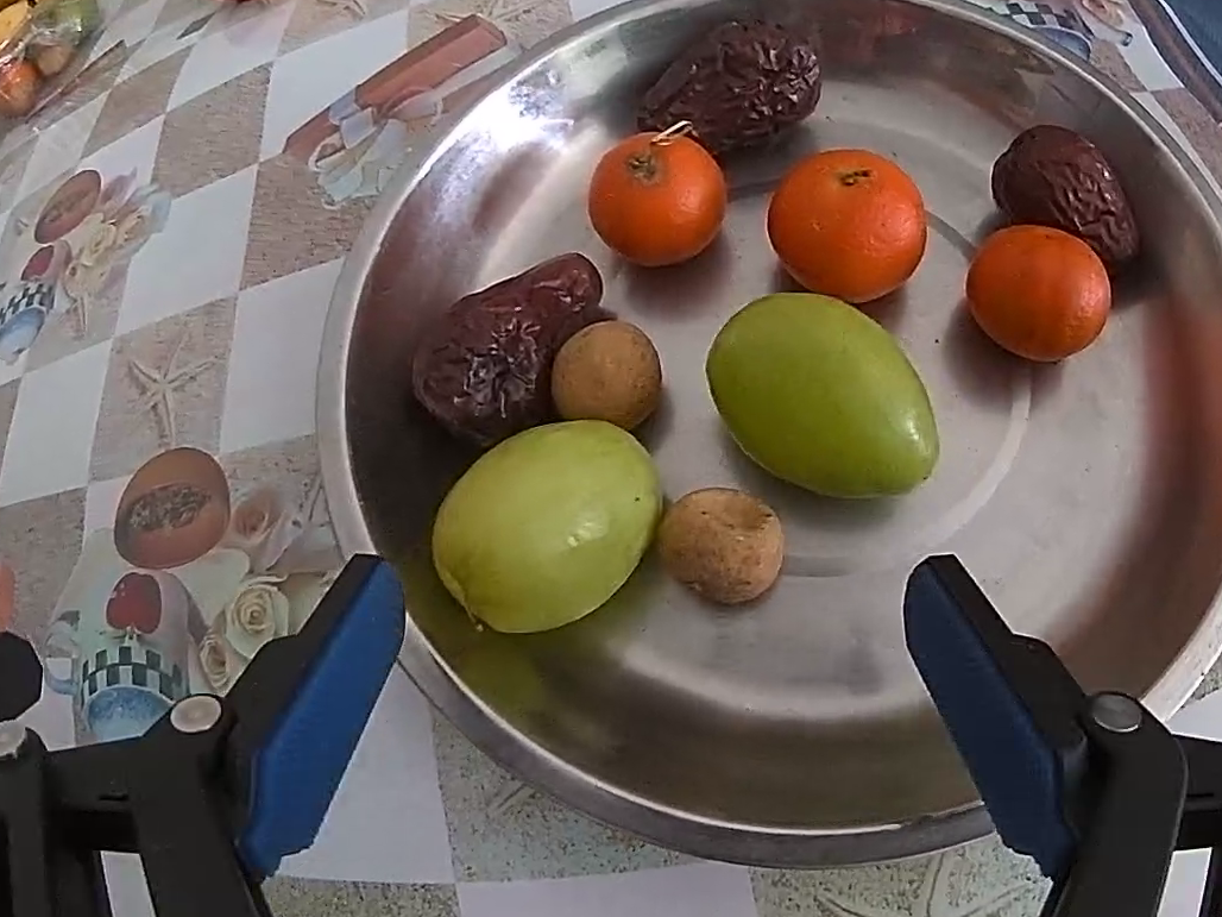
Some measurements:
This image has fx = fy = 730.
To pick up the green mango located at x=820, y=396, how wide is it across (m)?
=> 0.039m
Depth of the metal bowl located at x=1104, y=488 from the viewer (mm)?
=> 152mm
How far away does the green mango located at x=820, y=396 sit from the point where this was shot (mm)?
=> 142mm
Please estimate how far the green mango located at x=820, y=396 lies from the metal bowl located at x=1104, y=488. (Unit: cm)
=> 8.2cm
